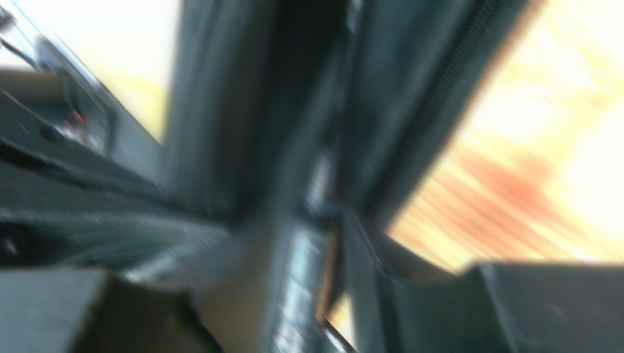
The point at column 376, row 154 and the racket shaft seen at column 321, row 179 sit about 2.8 centimeters from each other.
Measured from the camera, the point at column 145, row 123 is 28.2 centimeters away.
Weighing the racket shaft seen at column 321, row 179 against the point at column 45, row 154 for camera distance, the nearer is the point at column 45, row 154.
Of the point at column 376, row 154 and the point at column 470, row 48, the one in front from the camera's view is the point at column 470, row 48.
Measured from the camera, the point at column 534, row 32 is 10.9 centimeters away.
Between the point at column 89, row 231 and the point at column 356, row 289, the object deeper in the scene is the point at column 89, row 231.
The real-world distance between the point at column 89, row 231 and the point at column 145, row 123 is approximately 17.8 centimeters.
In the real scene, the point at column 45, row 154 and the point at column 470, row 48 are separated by 16.1 centimeters, point to point.
